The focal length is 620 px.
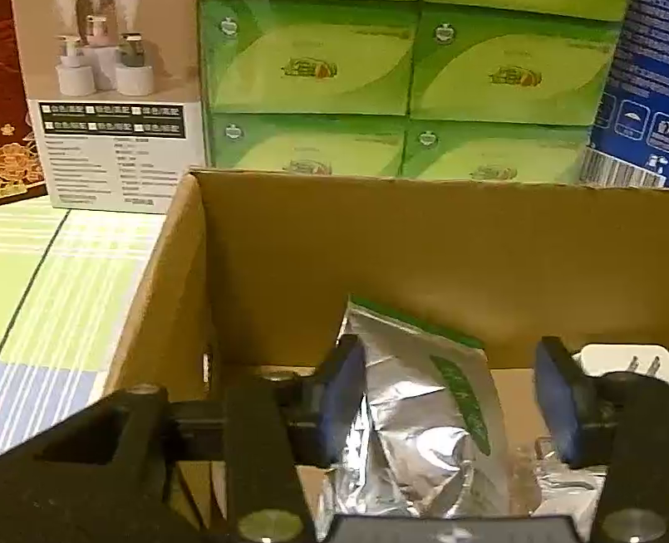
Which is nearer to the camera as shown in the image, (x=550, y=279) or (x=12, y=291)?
(x=550, y=279)

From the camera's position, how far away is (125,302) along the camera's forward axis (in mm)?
406

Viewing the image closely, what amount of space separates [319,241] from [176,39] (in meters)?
0.182

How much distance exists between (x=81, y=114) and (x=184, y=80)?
0.087 m

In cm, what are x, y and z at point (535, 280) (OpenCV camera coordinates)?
(10.5, 0.6, 31.3)

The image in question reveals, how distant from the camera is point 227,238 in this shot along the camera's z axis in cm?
30.0

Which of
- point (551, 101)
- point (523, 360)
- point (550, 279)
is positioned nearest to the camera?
point (550, 279)

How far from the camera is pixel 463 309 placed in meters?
0.329

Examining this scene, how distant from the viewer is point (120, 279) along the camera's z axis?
1.383ft

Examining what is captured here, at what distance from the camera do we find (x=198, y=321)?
28.7cm

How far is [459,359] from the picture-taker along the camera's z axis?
1.037 feet

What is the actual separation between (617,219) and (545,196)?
0.043m

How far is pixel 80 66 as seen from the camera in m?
0.388

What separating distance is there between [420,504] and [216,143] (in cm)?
28.7

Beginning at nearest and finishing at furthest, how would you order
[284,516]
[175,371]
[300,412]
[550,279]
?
[284,516], [300,412], [175,371], [550,279]

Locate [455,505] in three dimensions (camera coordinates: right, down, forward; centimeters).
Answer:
(4.4, 9.2, 22.7)

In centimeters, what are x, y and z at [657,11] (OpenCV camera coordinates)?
(22.4, -18.3, 36.5)

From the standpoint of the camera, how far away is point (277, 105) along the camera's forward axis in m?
0.407

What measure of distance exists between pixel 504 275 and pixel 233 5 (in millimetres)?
230

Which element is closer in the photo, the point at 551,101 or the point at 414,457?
the point at 414,457

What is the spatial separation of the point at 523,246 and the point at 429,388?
87 mm

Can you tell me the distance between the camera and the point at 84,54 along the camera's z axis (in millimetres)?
382
